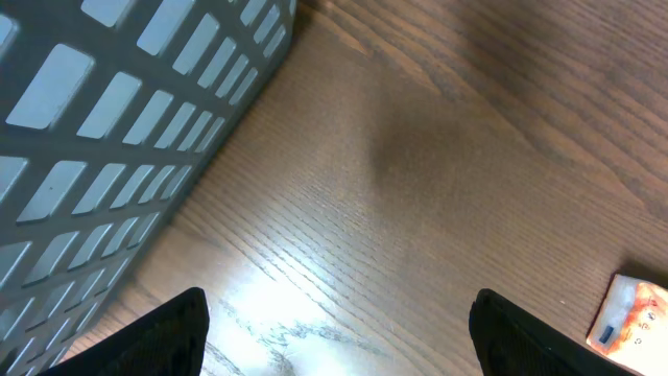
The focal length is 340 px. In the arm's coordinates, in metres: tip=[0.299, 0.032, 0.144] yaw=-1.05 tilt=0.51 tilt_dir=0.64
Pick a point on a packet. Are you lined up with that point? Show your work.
Packet: pixel (627, 337)
Spot straight below the gripper: (348, 243)
Offset right in the image ≈ 0.181 m
Offset up in the image ≈ -0.056 m
Image right, in the arm's axes = (cos(yaw), sin(yaw)) = (cos(-1.05), sin(-1.05)) = (0.498, -0.867)
Image up, in the arm's axes = (-sin(yaw), cos(yaw)) = (0.867, 0.498)
Move = offset right × image right + offset up × image up = 0.181 × (0.498, -0.867) + (-0.056) × (0.867, 0.498) = (0.042, -0.185) m
Target = tip + move = (0.299, 0.032) + (0.042, -0.185) = (0.341, -0.153) m
Length of the move = √(0.042² + (-0.185)²) = 0.190 m
Lined up (within 0.02 m)? 0.190 ≥ 0.02, so no
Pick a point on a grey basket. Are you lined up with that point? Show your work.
Grey basket: pixel (136, 74)
Spot straight below the gripper: (348, 243)
Offset right in the image ≈ -0.071 m
Offset up in the image ≈ 0.075 m
Image right, in the arm's axes = (cos(yaw), sin(yaw)) = (cos(-1.05), sin(-1.05)) = (0.498, -0.867)
Image up, in the arm's axes = (-sin(yaw), cos(yaw)) = (0.867, 0.498)
Move = offset right × image right + offset up × image up = -0.071 × (0.498, -0.867) + 0.075 × (0.867, 0.498) = (0.030, 0.099) m
Target = tip + move = (0.299, 0.032) + (0.030, 0.099) = (0.329, 0.131) m
Length of the move = √(0.030² + 0.099²) = 0.103 m
Lined up (within 0.02 m)? 0.103 ≥ 0.02, so no
